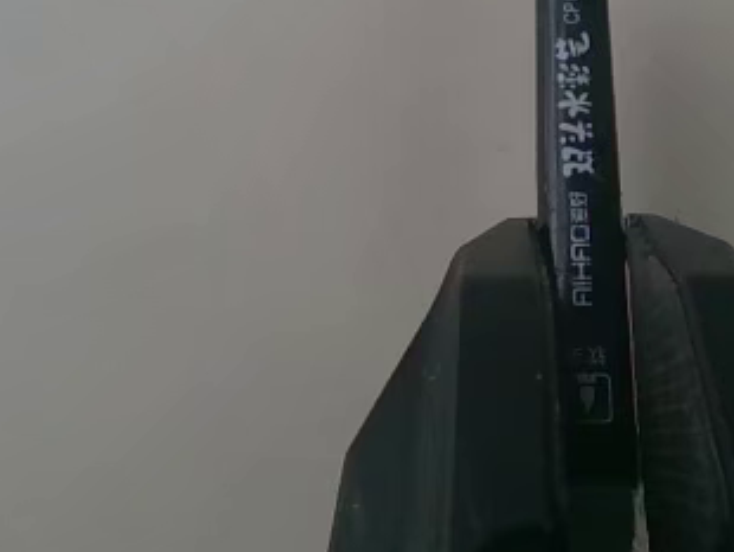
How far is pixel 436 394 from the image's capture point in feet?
0.23

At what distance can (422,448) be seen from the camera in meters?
0.07

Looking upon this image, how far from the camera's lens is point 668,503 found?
0.07 m

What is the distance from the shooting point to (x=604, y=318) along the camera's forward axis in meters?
0.09

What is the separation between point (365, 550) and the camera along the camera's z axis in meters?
0.06

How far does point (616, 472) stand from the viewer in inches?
3.29

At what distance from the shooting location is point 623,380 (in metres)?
0.09

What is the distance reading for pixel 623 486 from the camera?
0.274ft

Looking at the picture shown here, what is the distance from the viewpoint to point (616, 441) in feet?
0.28
